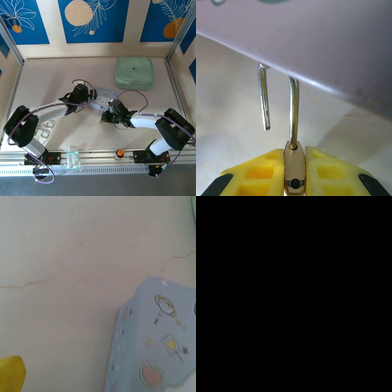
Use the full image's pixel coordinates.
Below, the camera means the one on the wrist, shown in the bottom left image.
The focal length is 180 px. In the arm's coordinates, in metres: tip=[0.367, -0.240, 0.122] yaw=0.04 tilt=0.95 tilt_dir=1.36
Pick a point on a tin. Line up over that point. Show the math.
Tin: pixel (179, 348)
Spot straight below the gripper: (82, 371)
Offset right in the picture ≈ 0.061 m
Offset up in the picture ≈ 0.015 m
Picture right, in the arm's axes = (cos(yaw), sin(yaw)) = (cos(0.04), sin(0.04)) = (0.999, 0.040)
Picture up, in the arm's axes = (-sin(yaw), cos(yaw)) = (-0.040, 0.999)
Move = offset right × picture right + offset up × picture up = 0.061 × (0.999, 0.040) + 0.015 × (-0.040, 0.999) = (0.060, 0.017) m
Goal = tip + move = (0.367, -0.240) + (0.060, 0.017) = (0.427, -0.223) m
Length of the move = √(0.060² + 0.017²) = 0.062 m
Lined up before moving (within 0.02 m)? 0.062 ≥ 0.02, so no
